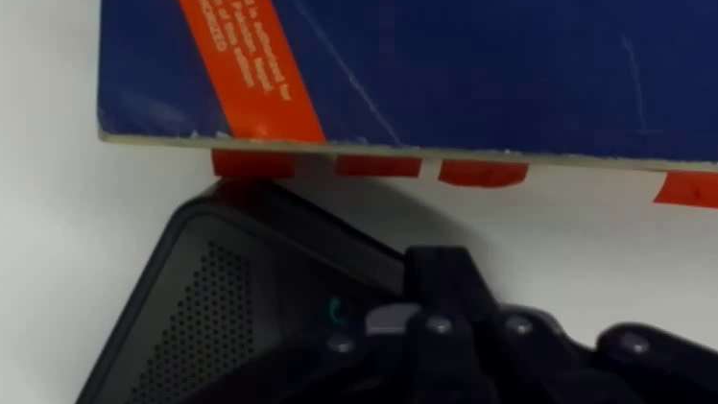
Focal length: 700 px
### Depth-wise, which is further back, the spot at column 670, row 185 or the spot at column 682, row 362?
spot at column 670, row 185

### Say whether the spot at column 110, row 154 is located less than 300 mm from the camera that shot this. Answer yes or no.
yes

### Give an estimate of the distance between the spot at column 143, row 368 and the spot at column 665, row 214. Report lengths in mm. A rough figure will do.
182

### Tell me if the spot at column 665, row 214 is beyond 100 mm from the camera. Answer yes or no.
yes

